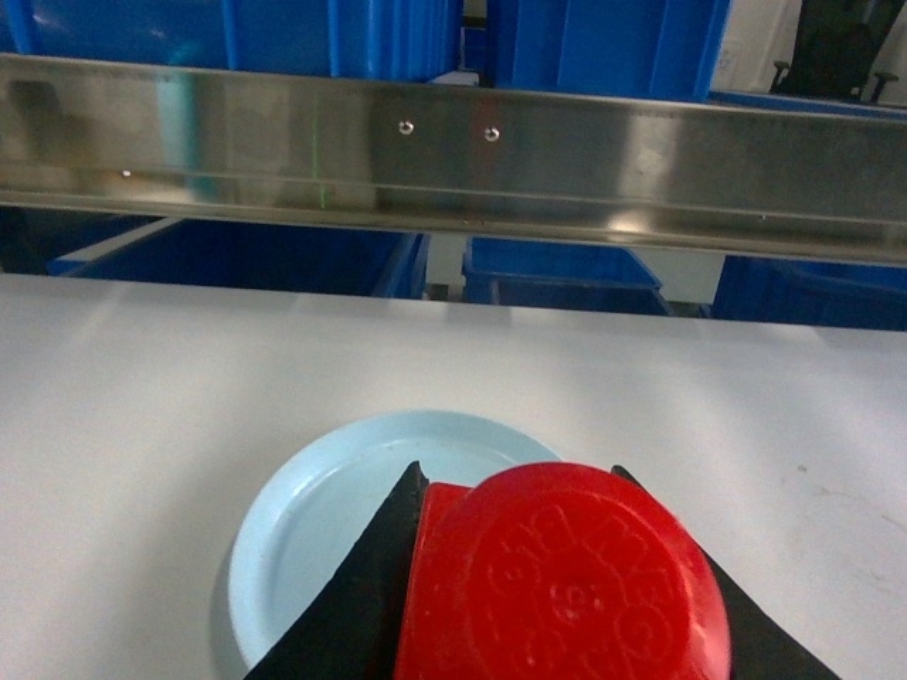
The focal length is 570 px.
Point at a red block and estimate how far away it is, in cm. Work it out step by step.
Pixel: (560, 581)
Edge pixels: (411, 570), (712, 570)
Apparent span = 712 - 411 = 301 px
Physical span: about 3.5 cm
Distance = focal length * physical span / apparent span = 570 * 3.5 / 301 = 6.6 cm
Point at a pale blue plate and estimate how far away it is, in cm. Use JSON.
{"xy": [328, 512], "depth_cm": 30.3}
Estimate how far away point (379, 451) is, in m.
0.338
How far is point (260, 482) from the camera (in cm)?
32.3
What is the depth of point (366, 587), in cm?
6.6
